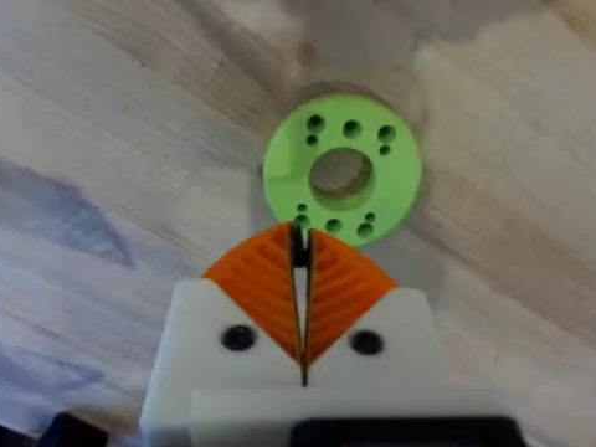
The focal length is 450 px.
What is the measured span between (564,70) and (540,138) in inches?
1.52

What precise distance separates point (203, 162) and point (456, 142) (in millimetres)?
149

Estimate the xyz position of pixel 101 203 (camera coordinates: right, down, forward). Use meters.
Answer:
(-0.121, -0.013, 0.279)

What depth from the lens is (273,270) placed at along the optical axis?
0.175 m

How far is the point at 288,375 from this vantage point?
5.29 inches

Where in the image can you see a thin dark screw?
(299, 240)

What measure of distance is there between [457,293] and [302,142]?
6.20 inches

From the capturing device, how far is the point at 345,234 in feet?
0.881

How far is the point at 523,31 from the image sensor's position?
23.7 cm

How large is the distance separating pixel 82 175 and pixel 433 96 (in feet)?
0.688

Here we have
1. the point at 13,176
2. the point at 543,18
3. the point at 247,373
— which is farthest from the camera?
the point at 13,176

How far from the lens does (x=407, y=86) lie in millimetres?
249

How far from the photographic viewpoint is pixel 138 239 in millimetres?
291

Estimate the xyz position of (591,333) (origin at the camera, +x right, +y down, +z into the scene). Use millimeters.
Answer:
(212, 79, 329)

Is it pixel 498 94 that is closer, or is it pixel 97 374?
pixel 498 94

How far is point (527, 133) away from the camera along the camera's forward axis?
0.860ft

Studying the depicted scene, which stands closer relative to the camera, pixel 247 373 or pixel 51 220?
pixel 247 373

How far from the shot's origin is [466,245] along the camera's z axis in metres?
0.296
